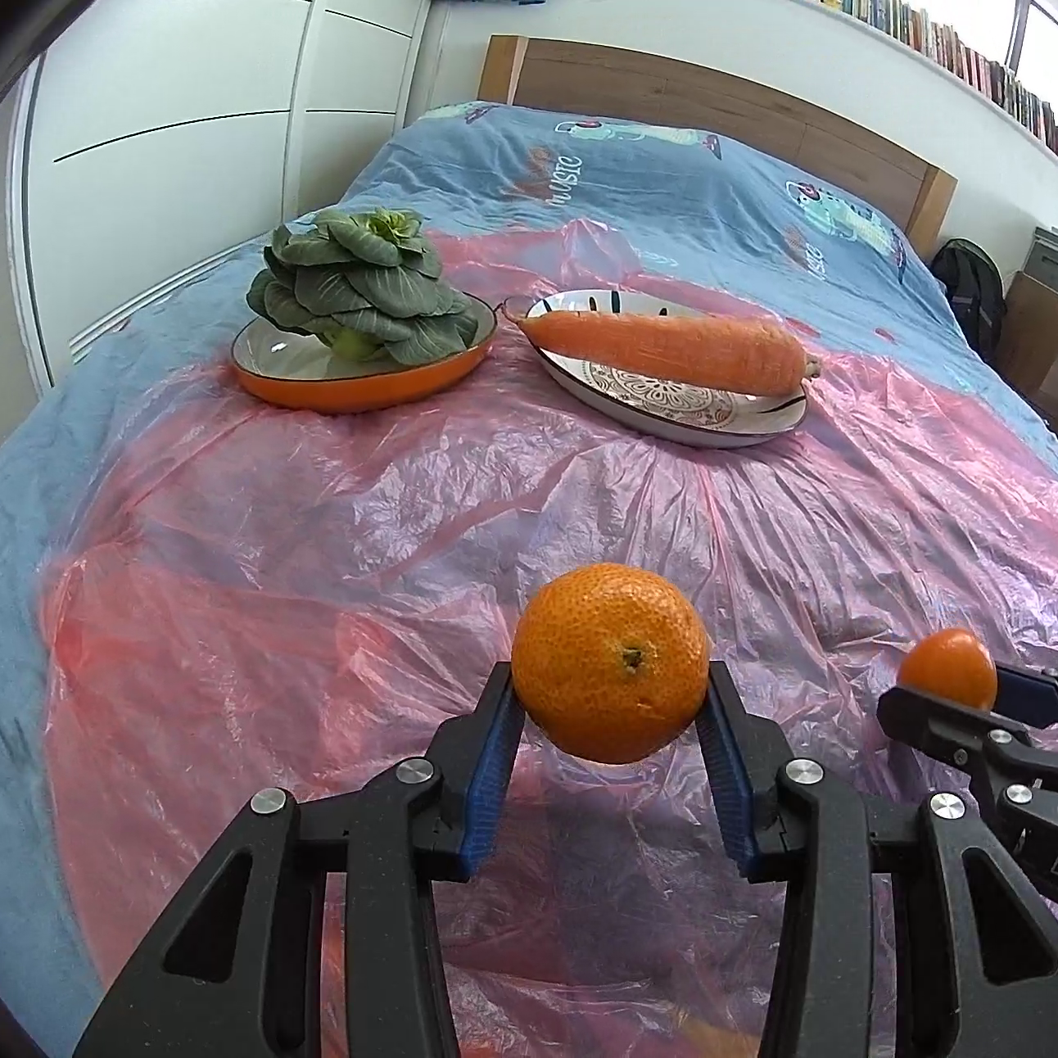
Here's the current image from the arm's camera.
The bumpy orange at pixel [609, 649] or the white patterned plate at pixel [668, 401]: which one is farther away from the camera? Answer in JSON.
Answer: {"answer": "white patterned plate"}
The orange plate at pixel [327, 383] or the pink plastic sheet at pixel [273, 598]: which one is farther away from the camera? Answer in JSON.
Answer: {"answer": "orange plate"}
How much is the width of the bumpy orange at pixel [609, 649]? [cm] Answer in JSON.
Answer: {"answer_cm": 4.0}
